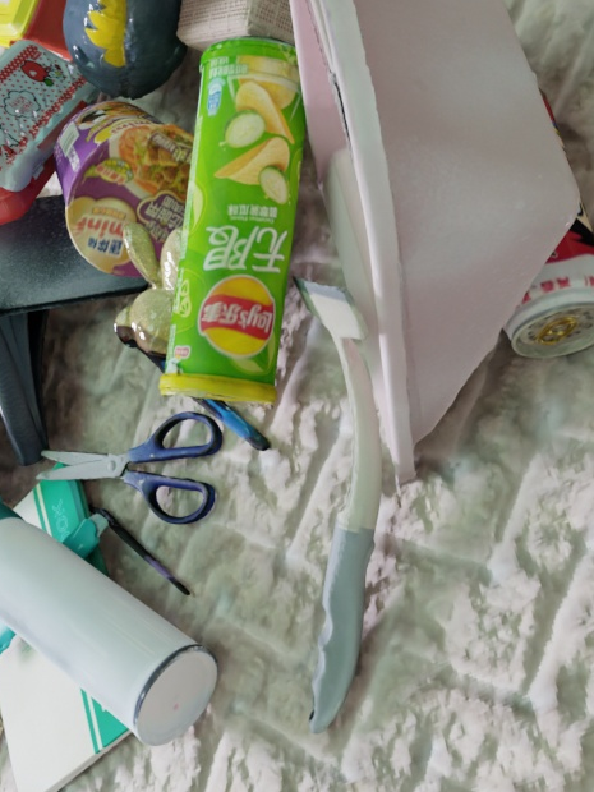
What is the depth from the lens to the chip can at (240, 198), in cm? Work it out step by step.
Edges: (257, 38), (217, 398)
Real size across the view ≈ 22.1 cm
Size in the image = √((257 − 217)² + (398 − 38)²) = 362 px
Focal length ≈ 1170 px
Depth = focal length × real size / size in the image = 1170 × 22.1 / 362 = 71.4 cm
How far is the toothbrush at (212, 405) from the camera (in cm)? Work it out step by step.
Edges: (132, 339), (268, 449)
Real size across the view ≈ 11.9 cm
Size in the image = √((268 − 132)² + (449 − 339)²) = 175 px
Depth = focal length × real size / size in the image = 1170 × 11.9 / 175 = 79.6 cm
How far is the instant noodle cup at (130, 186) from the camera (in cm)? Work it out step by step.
Edges: (123, 100), (123, 276)
Real size across the view ≈ 12.5 cm
Size in the image = 276 − 100 = 176 px
Depth = focal length × real size / size in the image = 1170 × 12.5 / 176 = 83.1 cm
